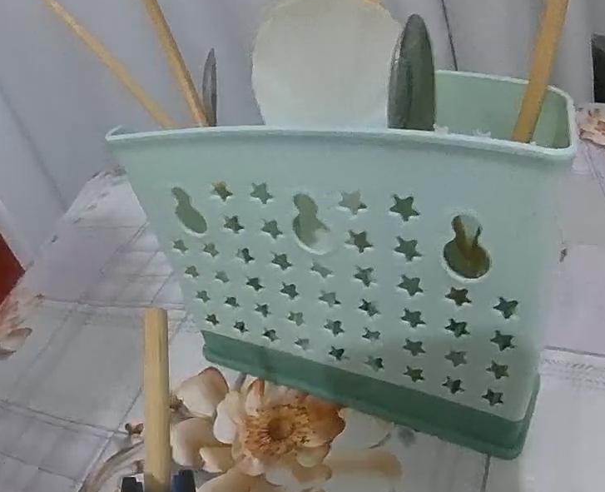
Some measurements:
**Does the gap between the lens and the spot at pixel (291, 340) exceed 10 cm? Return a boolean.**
true

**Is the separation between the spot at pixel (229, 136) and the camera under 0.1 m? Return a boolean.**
false

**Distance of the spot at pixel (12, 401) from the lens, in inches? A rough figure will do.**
11 in

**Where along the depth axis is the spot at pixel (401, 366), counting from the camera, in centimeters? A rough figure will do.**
21 cm

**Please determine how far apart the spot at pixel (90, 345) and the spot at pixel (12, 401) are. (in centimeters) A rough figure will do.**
6 cm

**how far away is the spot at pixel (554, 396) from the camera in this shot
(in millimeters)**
225 mm

